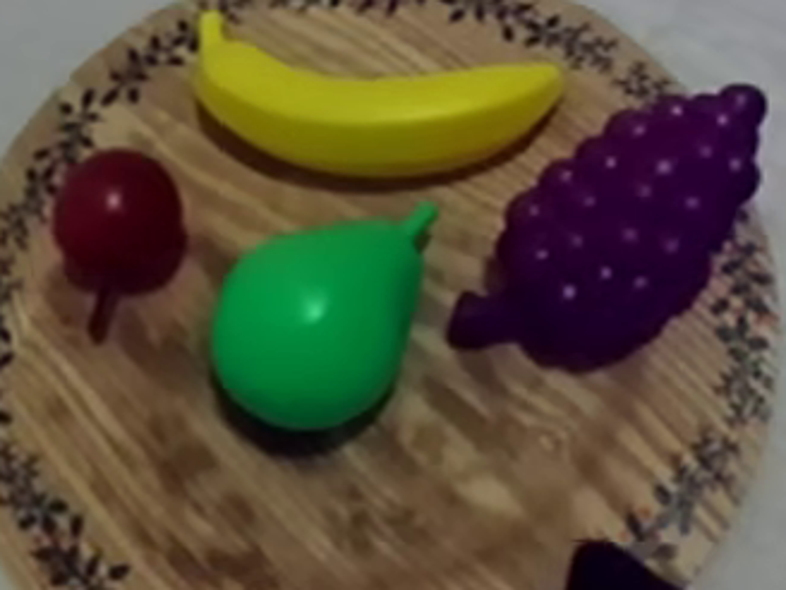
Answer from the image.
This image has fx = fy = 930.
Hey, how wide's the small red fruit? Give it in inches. The span of the small red fruit from edge to edge is 1.9 inches.
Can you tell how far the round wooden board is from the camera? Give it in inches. The camera sees the round wooden board at a depth of 12.6 inches.
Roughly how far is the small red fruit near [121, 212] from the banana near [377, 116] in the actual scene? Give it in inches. The distance of the small red fruit from the banana is about 4.0 inches.
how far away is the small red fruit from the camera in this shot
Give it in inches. In camera coordinates, the small red fruit has a depth of 13.1 inches.
